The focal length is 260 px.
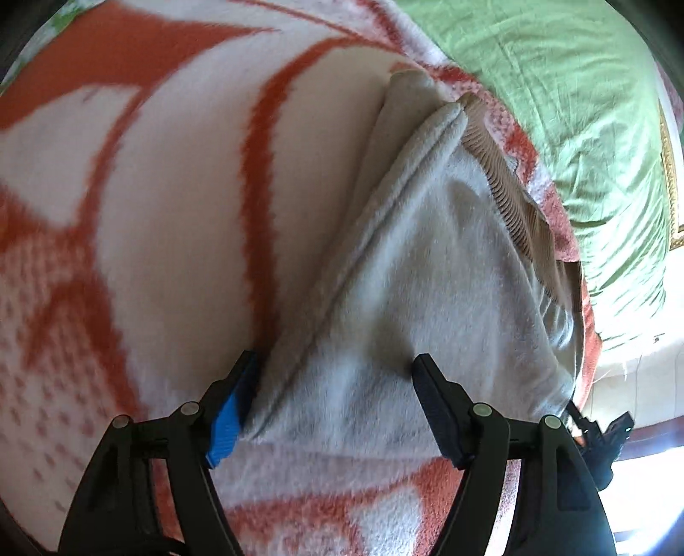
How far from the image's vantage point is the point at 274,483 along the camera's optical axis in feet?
0.340

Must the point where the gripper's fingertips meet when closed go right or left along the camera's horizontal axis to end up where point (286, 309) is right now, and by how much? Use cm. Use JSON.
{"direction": "left", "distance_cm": 2.4}

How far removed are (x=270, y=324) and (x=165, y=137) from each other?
0.367 feet

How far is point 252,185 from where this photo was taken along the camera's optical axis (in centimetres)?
12.2

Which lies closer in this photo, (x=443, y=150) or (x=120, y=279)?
(x=120, y=279)

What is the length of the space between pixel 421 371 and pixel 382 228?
0.066 meters

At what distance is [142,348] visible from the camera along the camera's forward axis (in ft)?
0.287

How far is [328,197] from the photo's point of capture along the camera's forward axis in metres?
0.142

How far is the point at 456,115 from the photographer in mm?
128

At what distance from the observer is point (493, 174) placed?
175 millimetres

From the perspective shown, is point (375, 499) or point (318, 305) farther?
point (375, 499)

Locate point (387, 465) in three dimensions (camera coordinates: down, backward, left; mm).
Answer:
(112, -136, -32)

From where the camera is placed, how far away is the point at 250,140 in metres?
0.121

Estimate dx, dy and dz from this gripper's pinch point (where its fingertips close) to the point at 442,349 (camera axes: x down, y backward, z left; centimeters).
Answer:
(0.1, -1.0, -6.1)

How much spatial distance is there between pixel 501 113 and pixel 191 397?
39.2cm

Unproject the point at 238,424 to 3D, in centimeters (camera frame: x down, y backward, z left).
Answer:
(5.3, -8.7, 3.8)

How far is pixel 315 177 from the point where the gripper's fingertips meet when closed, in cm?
9.7

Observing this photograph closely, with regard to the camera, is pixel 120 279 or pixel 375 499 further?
pixel 375 499

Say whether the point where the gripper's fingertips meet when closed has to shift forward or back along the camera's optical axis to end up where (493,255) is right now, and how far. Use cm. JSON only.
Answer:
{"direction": "forward", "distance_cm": 3.2}

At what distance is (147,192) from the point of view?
9.5cm

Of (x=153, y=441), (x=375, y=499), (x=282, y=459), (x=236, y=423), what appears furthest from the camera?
(x=375, y=499)

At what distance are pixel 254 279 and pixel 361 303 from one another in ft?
0.165

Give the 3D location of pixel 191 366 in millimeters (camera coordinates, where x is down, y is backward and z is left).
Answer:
(34, -98, 63)

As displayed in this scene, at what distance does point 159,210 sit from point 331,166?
97 mm

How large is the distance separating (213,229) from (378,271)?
7.9 centimetres

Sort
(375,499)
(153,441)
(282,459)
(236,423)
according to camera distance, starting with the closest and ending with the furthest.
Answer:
(153,441) → (236,423) → (282,459) → (375,499)

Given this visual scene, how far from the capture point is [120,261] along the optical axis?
8.7 centimetres
